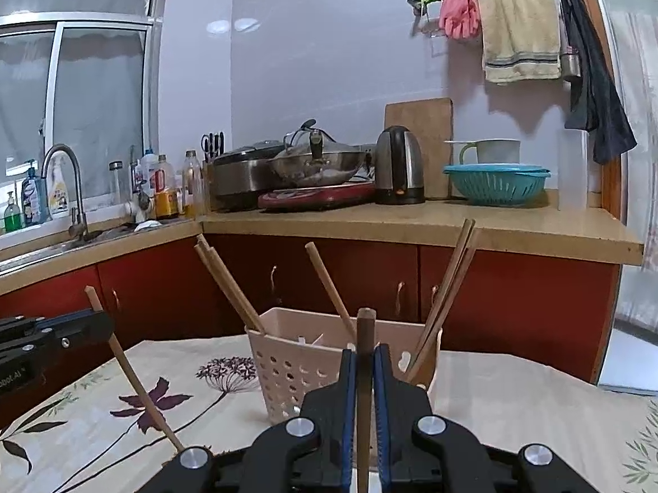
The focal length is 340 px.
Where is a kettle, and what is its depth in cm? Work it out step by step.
Pixel: (399, 155)
Edge pixels: (374, 164), (423, 164)
Span in pixels = 423 - 374 = 49 px
Actual span ≈ 13.7 cm
Distance = focal length * actual span / span in pixels = 340 * 13.7 / 49 = 95.1 cm
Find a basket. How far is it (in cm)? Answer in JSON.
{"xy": [507, 183], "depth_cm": 77.7}
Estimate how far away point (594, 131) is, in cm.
75.1
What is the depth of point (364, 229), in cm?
67.0
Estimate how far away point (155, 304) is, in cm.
87.6
